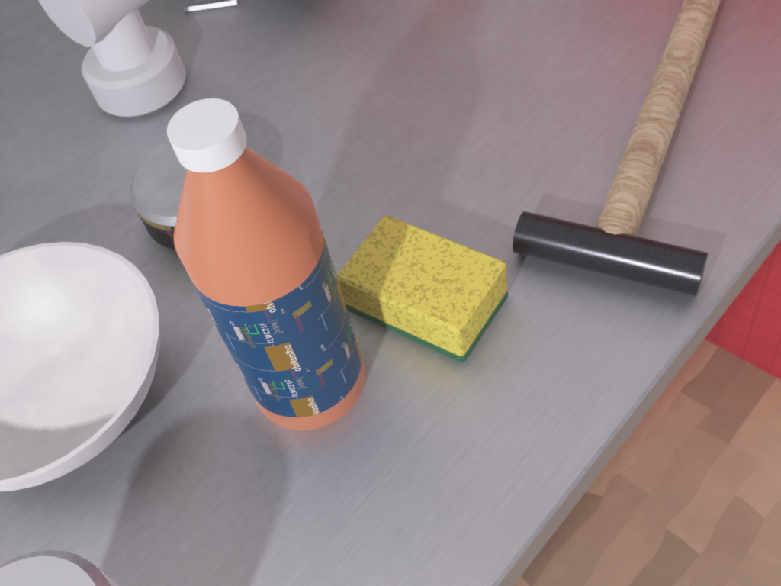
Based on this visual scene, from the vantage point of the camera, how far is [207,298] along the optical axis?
42.3 cm

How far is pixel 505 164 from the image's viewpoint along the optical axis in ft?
2.00

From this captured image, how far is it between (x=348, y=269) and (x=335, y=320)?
77 millimetres

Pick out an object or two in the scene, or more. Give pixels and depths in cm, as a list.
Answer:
- bottle (263, 272): 39.9 cm

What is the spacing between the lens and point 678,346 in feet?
1.67

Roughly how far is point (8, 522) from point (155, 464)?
86 mm

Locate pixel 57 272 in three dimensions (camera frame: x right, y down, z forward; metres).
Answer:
(-0.207, -0.013, 0.562)

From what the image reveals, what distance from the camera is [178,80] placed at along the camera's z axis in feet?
2.28

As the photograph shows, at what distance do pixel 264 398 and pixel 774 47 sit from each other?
1.437 feet

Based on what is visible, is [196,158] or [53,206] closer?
[196,158]

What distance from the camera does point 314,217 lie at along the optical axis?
16.33 inches

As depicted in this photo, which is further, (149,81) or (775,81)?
(149,81)

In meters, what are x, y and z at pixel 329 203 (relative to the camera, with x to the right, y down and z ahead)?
(-0.041, -0.061, 0.613)

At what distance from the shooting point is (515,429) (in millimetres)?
494

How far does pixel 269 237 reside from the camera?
15.53 inches

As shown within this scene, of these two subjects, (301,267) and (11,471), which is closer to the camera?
(301,267)

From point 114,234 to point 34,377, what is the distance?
11.8 centimetres

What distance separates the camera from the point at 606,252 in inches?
20.69
